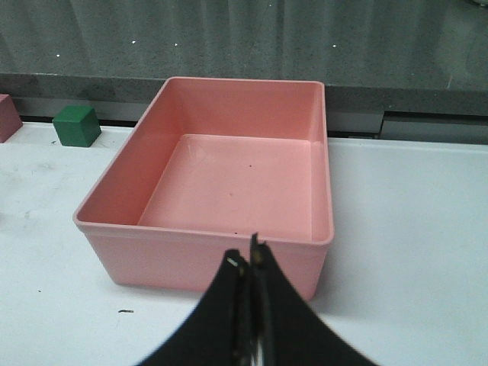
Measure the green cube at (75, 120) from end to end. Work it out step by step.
Actual size: about 7.4 cm
Edge pixels: (70, 105), (83, 146)
Apparent size = sqrt((83 - 70)^2 + (146 - 105)^2) = 43 px
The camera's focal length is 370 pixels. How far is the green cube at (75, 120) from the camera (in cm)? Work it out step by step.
Depth = focal length * actual size / apparent size = 370 * 7.4 / 43 = 63.7 cm
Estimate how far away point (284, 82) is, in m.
0.559
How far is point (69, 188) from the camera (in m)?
0.544
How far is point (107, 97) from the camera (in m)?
0.632
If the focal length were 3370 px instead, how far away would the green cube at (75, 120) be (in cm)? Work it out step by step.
Depth = focal length * actual size / apparent size = 3370 * 7.4 / 43 = 580.0 cm
